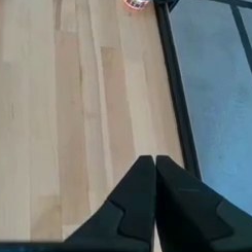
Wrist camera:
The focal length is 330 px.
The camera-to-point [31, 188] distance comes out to 520mm.
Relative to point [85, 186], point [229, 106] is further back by 1401mm.
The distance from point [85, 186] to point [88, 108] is 144mm.
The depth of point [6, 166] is 518mm.
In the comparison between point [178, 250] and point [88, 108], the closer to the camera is point [178, 250].
